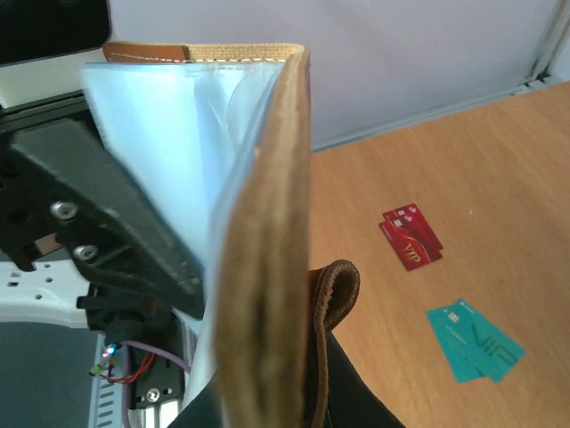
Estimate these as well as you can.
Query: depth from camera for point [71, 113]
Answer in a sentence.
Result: I'd estimate 0.118 metres.
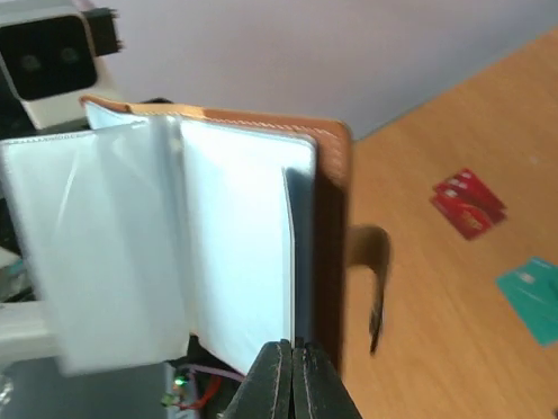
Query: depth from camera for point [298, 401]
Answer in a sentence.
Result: I'd estimate 0.070 metres.
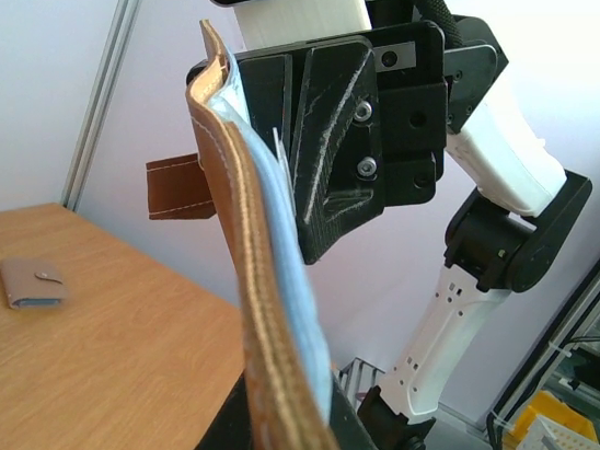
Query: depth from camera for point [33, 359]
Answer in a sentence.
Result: I'd estimate 0.524 metres.
